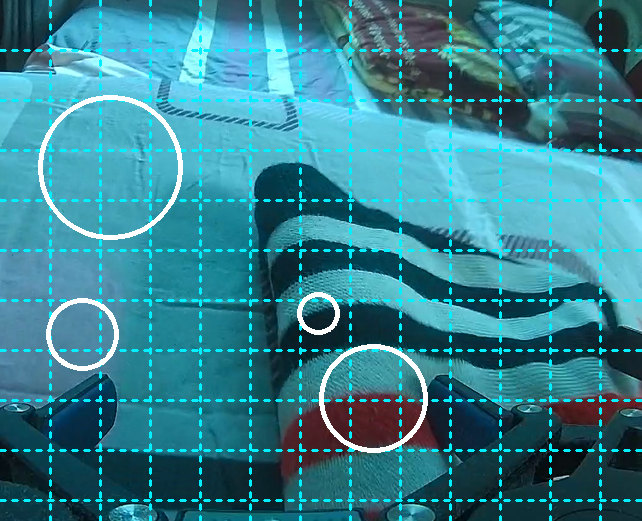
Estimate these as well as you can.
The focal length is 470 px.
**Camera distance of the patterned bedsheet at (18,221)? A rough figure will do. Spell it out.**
Two hundred millimetres

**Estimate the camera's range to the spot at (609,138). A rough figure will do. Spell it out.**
One thousand one hundred eighty-six millimetres

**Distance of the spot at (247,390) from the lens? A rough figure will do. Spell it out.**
One hundred eighty-eight millimetres

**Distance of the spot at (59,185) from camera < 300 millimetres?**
Yes

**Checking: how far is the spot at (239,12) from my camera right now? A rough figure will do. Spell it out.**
One thousand three hundred six millimetres

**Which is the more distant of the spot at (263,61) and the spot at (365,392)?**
The spot at (263,61)

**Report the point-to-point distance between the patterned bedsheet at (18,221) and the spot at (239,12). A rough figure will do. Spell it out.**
One thousand three hundred thirty-nine millimetres

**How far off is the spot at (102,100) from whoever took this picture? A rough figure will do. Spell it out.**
Two hundred seventy-eight millimetres

